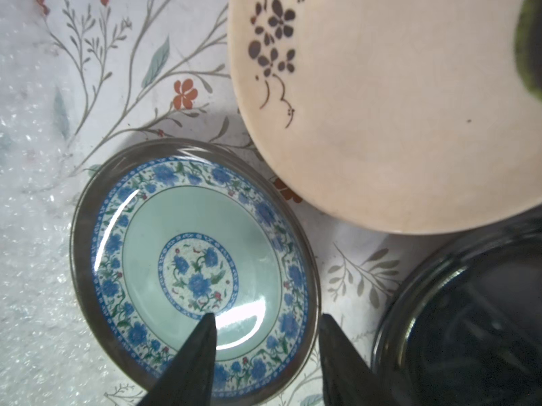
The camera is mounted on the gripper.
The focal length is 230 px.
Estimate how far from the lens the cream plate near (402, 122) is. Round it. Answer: 10 centimetres, roughly.
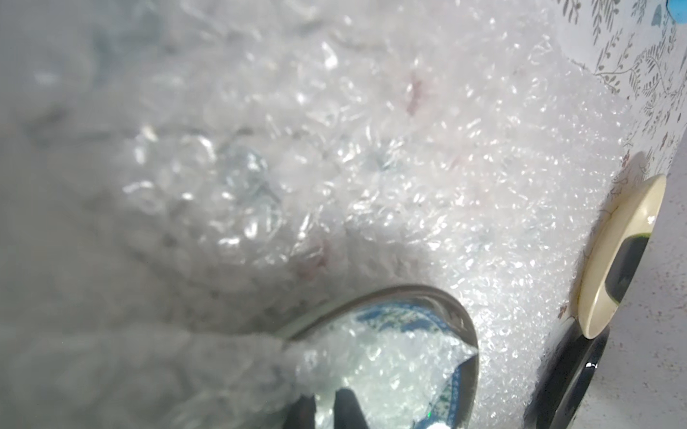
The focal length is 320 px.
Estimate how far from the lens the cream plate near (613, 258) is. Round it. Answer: 28 centimetres, roughly.
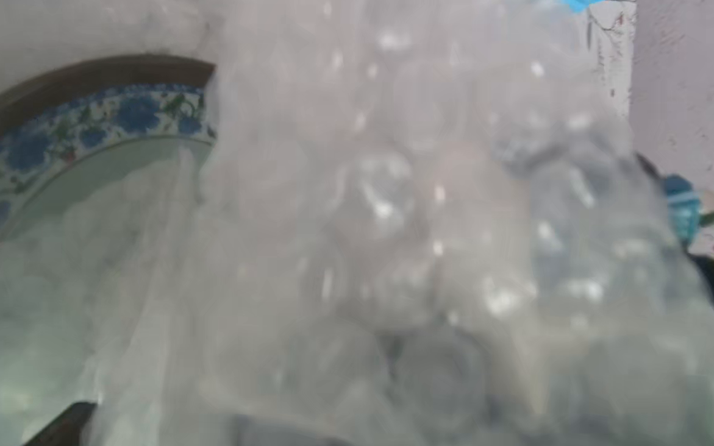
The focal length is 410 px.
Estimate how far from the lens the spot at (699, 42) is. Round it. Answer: 52 centimetres, roughly.
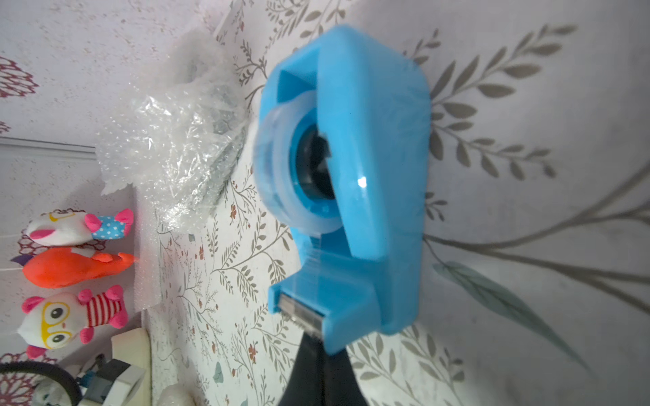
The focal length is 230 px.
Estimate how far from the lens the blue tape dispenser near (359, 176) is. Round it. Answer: 6 centimetres, roughly.
